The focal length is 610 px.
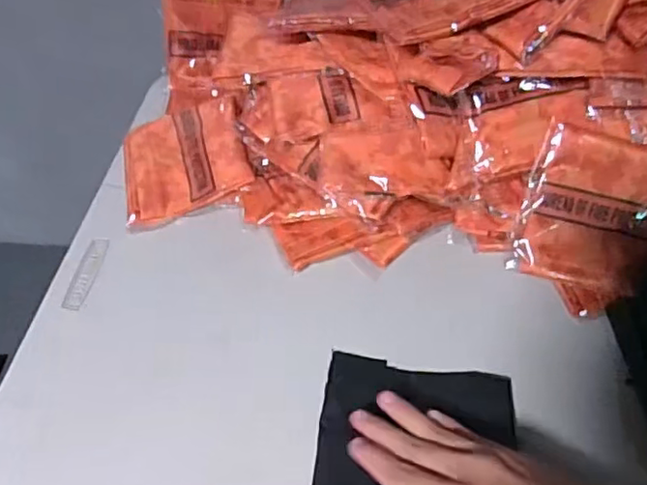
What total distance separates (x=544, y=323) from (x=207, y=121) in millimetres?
364

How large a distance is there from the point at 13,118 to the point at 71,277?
52.3 cm

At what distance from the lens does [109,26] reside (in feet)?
3.080

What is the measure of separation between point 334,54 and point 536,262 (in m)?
0.250

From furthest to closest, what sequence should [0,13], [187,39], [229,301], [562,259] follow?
1. [0,13]
2. [187,39]
3. [229,301]
4. [562,259]

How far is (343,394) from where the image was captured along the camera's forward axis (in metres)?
0.446

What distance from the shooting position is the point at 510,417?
1.413 feet

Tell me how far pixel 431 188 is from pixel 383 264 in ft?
0.253

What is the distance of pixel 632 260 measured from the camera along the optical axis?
0.494m

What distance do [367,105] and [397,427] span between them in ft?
0.896

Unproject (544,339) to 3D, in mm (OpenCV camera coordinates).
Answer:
(183, 80, 499)

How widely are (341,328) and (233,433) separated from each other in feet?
0.426

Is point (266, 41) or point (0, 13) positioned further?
point (0, 13)

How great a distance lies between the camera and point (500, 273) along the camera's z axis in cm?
52.8

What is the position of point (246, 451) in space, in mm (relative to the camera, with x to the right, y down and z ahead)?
(-66, 178, 517)

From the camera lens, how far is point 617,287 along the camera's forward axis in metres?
0.491

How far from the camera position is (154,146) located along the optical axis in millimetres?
602

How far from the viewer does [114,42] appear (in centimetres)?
95.4

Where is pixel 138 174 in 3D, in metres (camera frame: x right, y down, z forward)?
(-0.177, -0.065, 0.583)

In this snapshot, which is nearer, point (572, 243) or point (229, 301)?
point (572, 243)

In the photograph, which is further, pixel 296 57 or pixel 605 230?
pixel 296 57

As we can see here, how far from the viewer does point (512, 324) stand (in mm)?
515

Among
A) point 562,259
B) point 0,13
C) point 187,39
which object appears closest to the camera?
point 562,259
